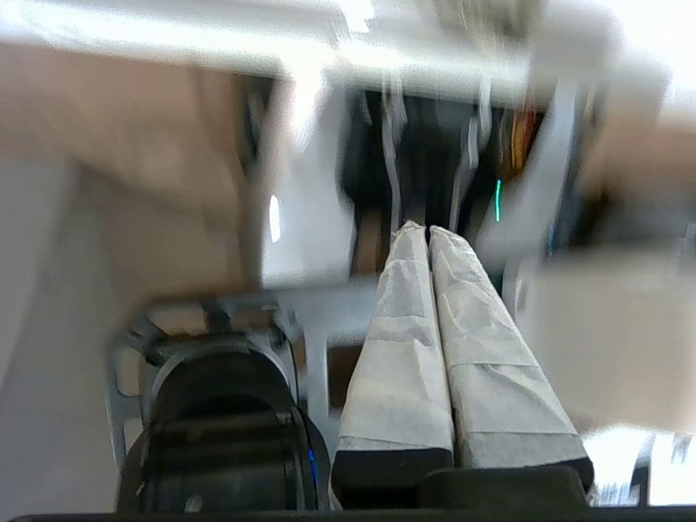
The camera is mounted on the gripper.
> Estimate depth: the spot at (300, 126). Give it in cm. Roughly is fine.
The camera is 64 cm from the spot at (300, 126).
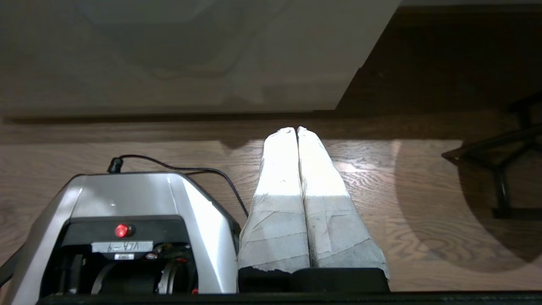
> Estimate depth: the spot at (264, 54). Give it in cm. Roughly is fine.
The camera is 55 cm from the spot at (264, 54).
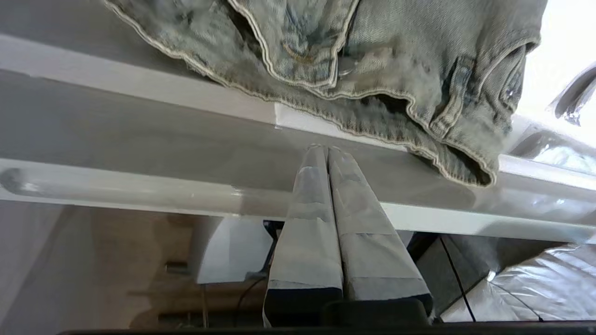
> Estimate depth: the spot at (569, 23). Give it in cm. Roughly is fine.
The camera is 37 cm from the spot at (569, 23).
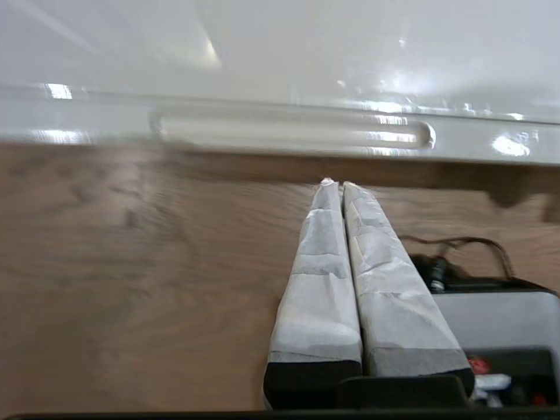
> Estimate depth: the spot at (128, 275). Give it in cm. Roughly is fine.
The camera is 79 cm from the spot at (128, 275).
